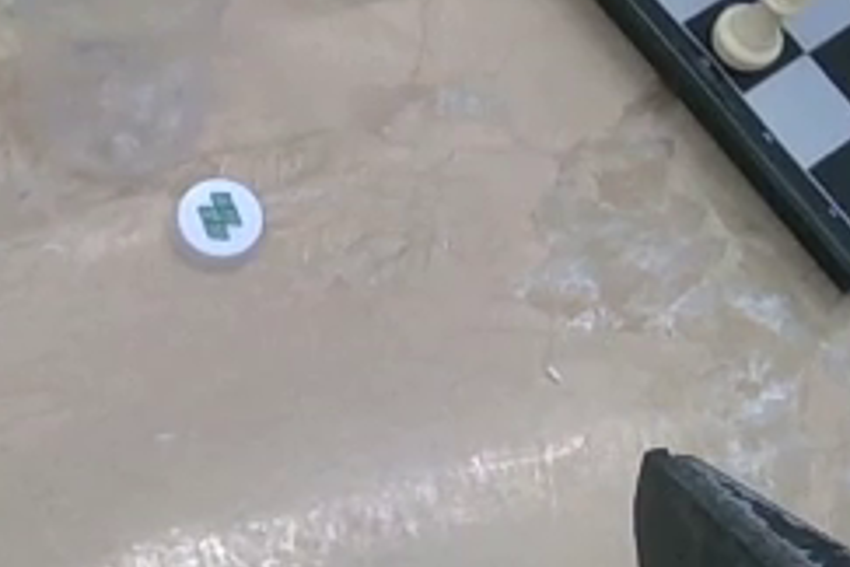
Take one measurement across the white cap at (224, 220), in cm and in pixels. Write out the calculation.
Actual size ≈ 2.9 cm
Endpoints: (176, 220), (264, 220)
Size in the image = 264 − 176 = 88 px
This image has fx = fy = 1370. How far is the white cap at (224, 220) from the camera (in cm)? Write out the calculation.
Distance from the camera = focal length × actual size / size in the image = 1370 × 2.9 / 88 = 45.1 cm
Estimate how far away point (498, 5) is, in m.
0.522
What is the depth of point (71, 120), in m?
0.428
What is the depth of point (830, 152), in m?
0.496
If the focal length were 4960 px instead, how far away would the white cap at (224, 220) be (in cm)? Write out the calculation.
Distance from the camera = focal length × actual size / size in the image = 4960 × 2.9 / 88 = 163.5 cm
